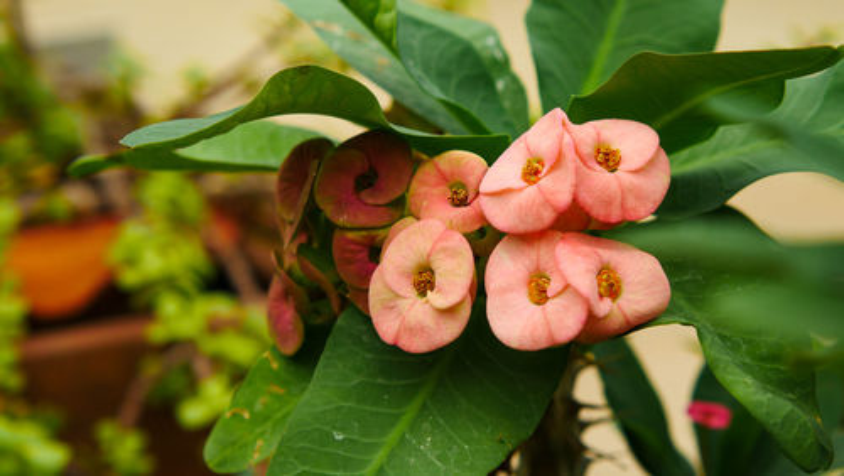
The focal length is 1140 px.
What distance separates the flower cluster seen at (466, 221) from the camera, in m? About 0.287 meters
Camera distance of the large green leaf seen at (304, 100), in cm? About 28.4 centimeters
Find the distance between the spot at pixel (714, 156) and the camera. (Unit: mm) About 332 millimeters
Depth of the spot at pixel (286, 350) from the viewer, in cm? About 32.5 centimeters
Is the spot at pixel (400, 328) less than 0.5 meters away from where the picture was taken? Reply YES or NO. YES
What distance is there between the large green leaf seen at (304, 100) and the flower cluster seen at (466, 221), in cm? About 5.1 centimeters
